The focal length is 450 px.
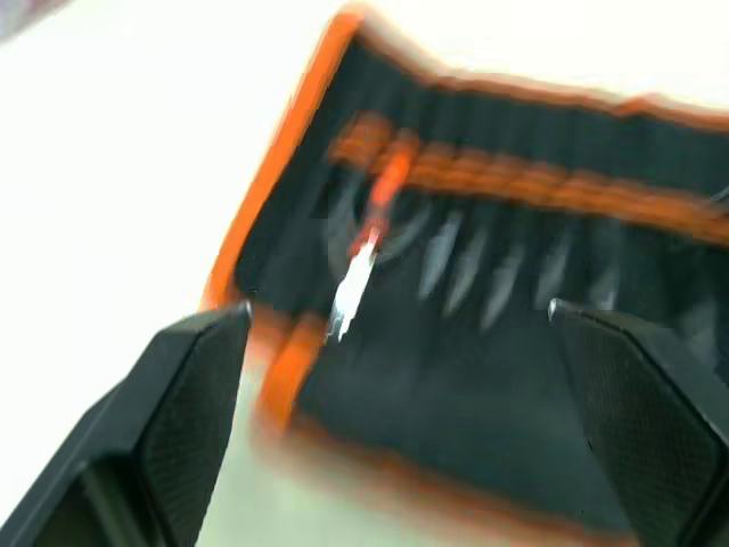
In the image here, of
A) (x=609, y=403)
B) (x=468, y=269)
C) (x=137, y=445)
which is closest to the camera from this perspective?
(x=137, y=445)

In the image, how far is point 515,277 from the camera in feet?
0.560

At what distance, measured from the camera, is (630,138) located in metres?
0.199

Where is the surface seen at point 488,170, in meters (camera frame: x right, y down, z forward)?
(0.054, -0.044, 0.193)

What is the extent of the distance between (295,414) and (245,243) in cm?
6.7

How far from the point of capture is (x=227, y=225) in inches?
7.14

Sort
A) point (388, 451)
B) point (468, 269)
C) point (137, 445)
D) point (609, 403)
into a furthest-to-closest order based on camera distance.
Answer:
point (468, 269) > point (388, 451) > point (609, 403) > point (137, 445)

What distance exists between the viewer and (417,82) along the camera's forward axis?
0.221m

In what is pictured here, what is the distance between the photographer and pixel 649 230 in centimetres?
17.9

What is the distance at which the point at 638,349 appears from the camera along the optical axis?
7.1cm

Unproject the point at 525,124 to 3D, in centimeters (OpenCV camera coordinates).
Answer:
(7.5, -6.9, 20.6)

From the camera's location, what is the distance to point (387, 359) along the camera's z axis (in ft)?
0.501

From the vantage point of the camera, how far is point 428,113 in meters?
0.212

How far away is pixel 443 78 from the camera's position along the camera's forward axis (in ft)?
0.728

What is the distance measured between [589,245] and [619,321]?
0.110 m

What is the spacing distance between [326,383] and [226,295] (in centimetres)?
4.8

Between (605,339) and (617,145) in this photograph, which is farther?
(617,145)

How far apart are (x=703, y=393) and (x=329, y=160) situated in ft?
0.529

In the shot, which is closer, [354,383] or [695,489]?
[695,489]

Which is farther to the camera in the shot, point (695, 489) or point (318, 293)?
point (318, 293)

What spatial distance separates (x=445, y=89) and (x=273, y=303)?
0.136 m

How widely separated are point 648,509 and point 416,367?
87 mm

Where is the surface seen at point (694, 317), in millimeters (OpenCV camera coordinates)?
(121, 16, 161)
